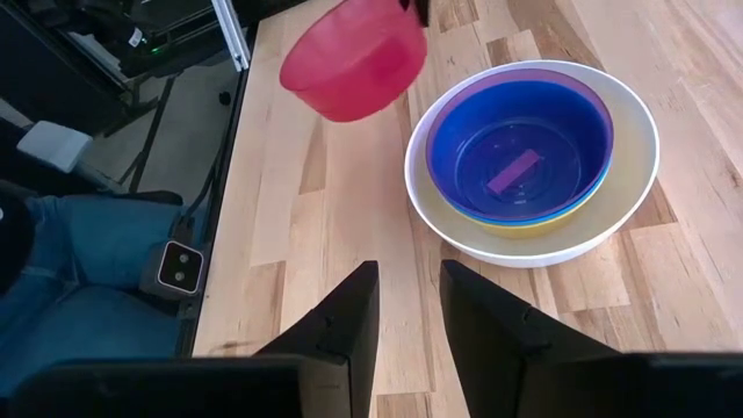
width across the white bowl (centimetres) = 15.5
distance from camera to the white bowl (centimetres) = 22.1
